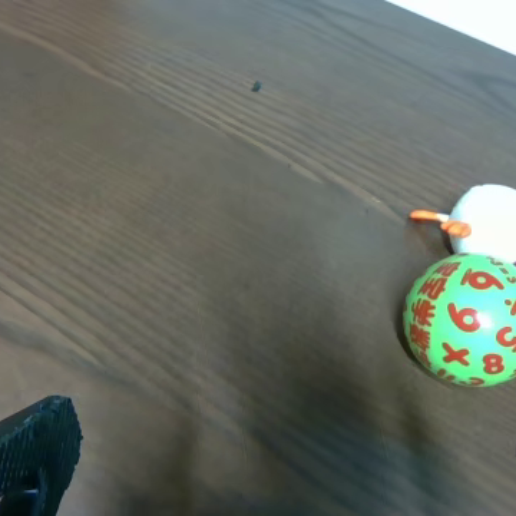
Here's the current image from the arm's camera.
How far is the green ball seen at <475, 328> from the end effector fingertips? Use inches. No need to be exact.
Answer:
5 inches.
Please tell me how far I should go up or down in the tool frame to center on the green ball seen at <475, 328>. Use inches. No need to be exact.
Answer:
Down by 2 inches.
